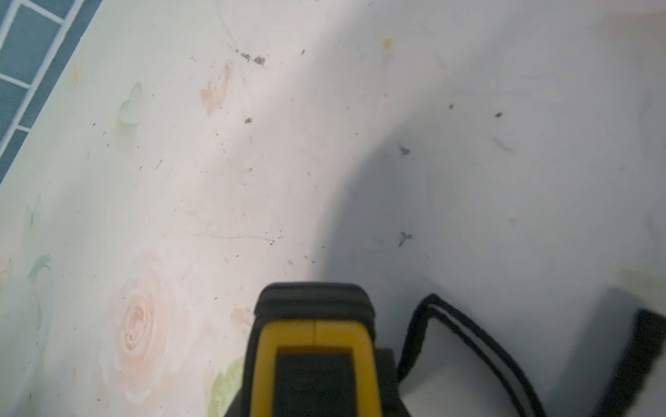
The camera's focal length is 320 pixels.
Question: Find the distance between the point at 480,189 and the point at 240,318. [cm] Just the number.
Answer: 12.0

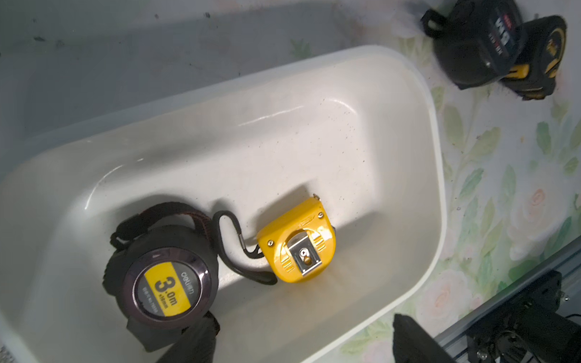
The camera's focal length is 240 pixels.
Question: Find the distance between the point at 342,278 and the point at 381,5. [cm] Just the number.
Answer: 21.8

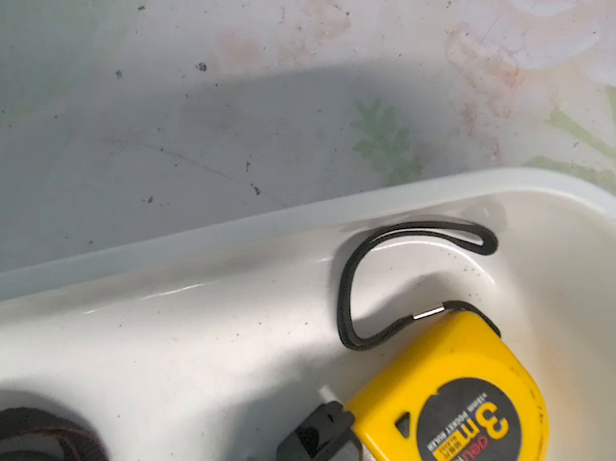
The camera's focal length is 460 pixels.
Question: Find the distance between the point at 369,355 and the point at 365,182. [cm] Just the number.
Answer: 6.1

